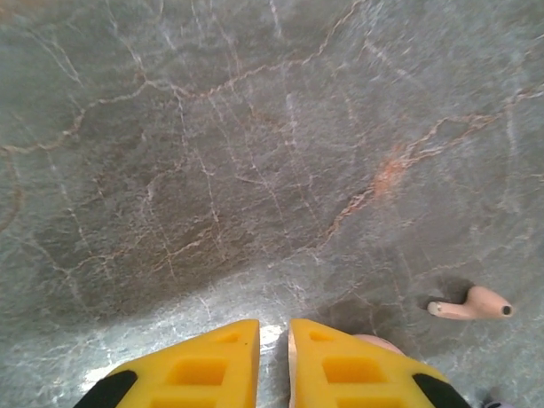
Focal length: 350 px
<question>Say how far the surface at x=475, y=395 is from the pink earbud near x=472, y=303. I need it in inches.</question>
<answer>Roughly 2.3 inches in a straight line.</answer>
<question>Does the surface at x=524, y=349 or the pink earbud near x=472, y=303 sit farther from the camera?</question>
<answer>My answer is the surface at x=524, y=349.</answer>
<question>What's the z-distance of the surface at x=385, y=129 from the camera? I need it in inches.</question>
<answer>Depth: 4.8 inches.</answer>
